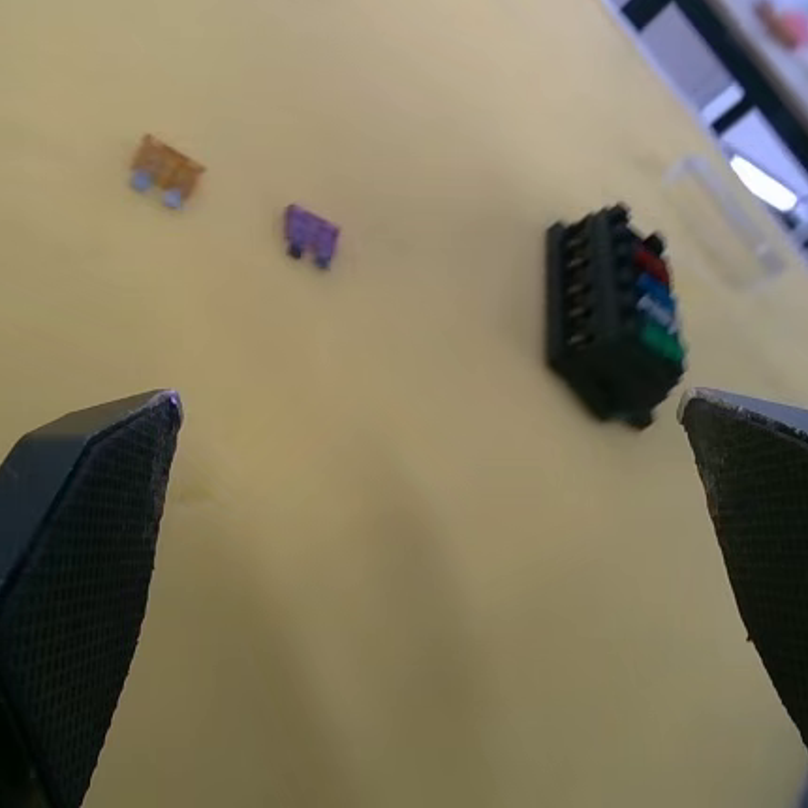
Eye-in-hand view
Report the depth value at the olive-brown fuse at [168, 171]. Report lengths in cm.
20.8cm

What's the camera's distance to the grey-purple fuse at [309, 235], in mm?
227mm

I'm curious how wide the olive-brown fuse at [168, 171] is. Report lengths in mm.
19mm

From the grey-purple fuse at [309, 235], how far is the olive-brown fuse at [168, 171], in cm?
4.5cm

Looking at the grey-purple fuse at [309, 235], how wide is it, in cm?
1.7cm

